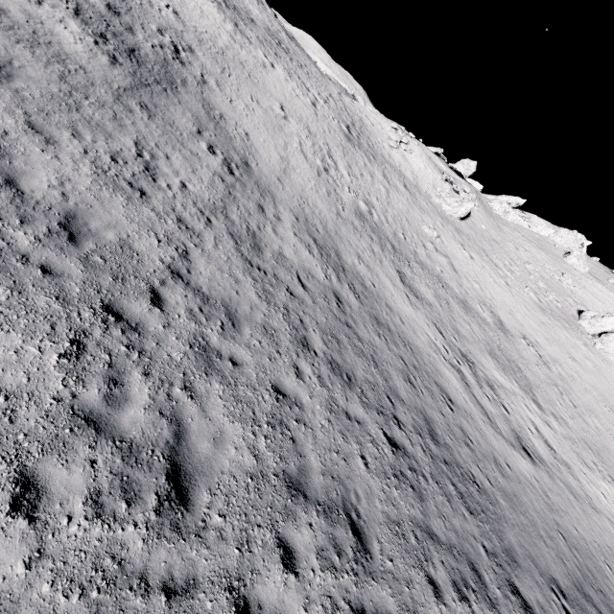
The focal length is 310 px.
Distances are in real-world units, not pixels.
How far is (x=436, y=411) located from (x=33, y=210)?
45.8 feet

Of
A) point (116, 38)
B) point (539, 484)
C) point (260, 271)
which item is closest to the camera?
point (260, 271)

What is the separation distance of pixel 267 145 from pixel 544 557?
21.9 metres

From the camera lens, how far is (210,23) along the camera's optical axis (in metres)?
22.2

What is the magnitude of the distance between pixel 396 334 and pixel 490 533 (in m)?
7.82

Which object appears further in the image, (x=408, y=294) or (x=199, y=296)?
(x=408, y=294)

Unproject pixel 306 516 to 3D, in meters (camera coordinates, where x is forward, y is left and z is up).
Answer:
(6.16, 0.01, -4.20)

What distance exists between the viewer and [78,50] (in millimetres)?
10938

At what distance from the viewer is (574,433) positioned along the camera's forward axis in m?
19.8

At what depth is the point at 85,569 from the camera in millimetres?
3898

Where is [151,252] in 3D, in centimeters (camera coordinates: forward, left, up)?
(793, 403, 140)

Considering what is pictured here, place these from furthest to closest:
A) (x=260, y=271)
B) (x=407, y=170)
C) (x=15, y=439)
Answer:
(x=407, y=170) → (x=260, y=271) → (x=15, y=439)

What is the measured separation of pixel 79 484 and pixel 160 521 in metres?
1.29

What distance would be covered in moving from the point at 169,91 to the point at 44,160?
8570mm

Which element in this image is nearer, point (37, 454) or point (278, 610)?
point (37, 454)

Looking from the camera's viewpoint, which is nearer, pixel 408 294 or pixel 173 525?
pixel 173 525

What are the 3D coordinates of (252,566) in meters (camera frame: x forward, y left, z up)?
(5.05, 0.89, -4.27)

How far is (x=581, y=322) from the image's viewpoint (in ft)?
109

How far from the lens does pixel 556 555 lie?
11078mm

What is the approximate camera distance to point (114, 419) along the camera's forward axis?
511cm

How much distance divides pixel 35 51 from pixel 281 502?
14664 millimetres

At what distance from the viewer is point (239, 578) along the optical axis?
484cm

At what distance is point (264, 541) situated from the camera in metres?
5.39
